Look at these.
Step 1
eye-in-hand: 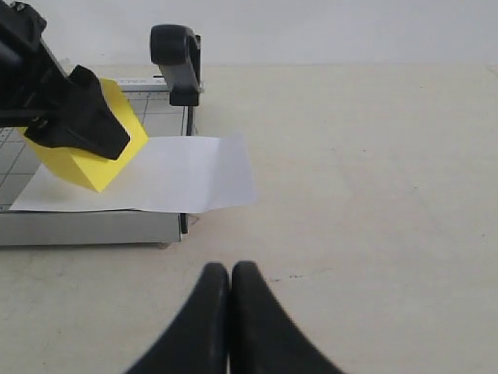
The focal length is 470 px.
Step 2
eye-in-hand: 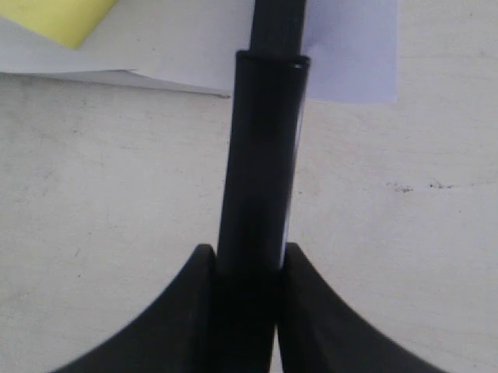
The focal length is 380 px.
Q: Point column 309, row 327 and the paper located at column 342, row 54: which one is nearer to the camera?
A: point column 309, row 327
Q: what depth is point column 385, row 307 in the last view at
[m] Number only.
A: 0.177
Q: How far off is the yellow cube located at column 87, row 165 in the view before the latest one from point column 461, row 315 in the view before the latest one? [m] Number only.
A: 0.284
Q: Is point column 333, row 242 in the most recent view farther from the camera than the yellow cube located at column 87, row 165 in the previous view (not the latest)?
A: no
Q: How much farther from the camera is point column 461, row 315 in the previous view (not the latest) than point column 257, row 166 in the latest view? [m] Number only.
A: 0.253
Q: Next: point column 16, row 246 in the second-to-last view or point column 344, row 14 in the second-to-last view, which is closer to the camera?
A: point column 16, row 246 in the second-to-last view
